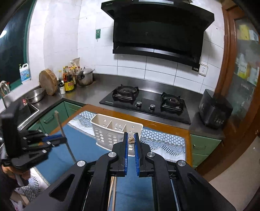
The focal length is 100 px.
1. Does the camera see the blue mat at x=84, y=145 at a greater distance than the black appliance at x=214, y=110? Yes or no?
no
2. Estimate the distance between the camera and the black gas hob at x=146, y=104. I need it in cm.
83.2
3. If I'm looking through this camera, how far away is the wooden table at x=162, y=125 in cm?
59.3
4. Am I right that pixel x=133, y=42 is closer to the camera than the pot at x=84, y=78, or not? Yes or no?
yes
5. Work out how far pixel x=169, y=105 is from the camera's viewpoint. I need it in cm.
80.1
